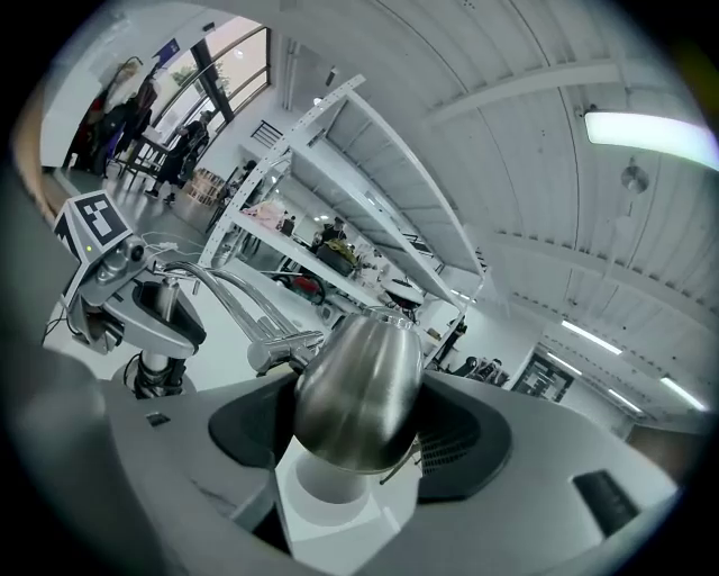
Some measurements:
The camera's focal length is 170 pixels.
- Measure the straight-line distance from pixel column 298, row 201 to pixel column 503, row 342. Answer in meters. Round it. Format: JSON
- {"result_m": 7.4}
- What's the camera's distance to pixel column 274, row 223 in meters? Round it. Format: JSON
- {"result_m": 0.8}
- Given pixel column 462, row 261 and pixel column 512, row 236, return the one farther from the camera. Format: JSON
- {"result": "pixel column 512, row 236"}
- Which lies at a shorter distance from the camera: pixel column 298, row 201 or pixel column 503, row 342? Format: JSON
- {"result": "pixel column 503, row 342"}
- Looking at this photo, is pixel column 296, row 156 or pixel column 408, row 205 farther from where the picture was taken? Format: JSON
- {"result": "pixel column 408, row 205"}
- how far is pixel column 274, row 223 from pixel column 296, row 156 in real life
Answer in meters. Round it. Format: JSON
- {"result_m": 0.4}
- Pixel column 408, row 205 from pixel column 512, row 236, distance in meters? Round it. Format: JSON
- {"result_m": 1.8}
